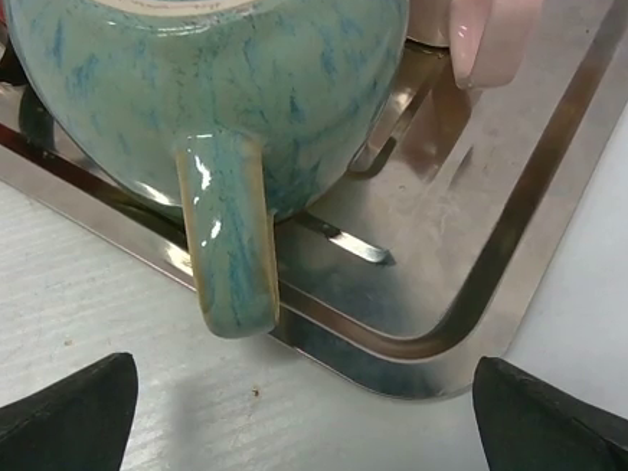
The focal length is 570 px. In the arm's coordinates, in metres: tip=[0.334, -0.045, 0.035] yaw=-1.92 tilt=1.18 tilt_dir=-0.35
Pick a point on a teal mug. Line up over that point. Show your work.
Teal mug: at (219, 56)
Where the gripper would land: (306, 389)
Gap right in the picture ≈ -0.019 m
Gap up in the picture ≈ 0.057 m
Picture right, in the arm's axes = (cos(yaw), sin(yaw)) = (cos(-1.92), sin(-1.92)) = (-0.342, -0.940)
Picture up, in the arm's axes = (-sin(yaw), cos(yaw)) = (0.940, -0.342)
Move = gap right · picture right + gap up · picture up = -0.019 · (-0.342, -0.940) + 0.057 · (0.940, -0.342) = (0.060, -0.002) m
New position = tip + move = (0.334, -0.045) + (0.060, -0.002) = (0.394, -0.047) m
Length of the move = √(0.060² + (-0.002)²) = 0.060 m
Lined up before the move (within 0.02 m)? 0.060 ≥ 0.02, so no
